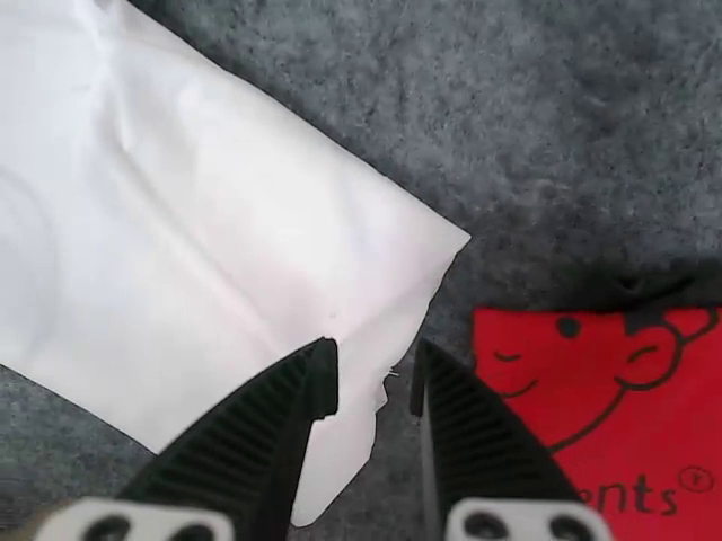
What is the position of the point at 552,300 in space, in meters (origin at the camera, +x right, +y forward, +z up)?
(0.075, 0.210, -0.012)

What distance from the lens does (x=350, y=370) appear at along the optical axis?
196mm

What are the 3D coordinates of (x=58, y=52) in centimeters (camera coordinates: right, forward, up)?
(-10.5, 17.0, 7.3)

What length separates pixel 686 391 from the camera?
18.7 centimetres

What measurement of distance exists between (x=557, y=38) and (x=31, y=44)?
184 mm

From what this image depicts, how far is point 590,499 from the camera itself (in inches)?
7.82

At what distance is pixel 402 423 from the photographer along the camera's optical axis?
0.214m

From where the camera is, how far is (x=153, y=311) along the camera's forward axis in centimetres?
19.2

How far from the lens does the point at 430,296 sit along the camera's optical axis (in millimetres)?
197

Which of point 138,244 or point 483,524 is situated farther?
point 138,244

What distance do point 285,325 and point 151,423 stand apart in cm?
6.5

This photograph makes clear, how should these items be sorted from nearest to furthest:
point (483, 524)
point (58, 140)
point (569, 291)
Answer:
point (483, 524), point (58, 140), point (569, 291)

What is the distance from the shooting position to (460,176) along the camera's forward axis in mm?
195

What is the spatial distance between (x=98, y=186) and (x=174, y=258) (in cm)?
3.5

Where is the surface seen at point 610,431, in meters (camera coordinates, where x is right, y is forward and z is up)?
(0.090, 0.192, -0.060)

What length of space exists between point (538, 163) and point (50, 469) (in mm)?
226

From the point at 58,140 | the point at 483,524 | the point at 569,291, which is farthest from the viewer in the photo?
the point at 569,291

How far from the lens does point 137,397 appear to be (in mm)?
197

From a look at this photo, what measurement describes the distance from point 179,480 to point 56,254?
0.445 feet

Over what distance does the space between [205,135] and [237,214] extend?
30 millimetres

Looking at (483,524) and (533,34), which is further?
(533,34)

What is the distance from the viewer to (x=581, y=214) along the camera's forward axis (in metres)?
0.204
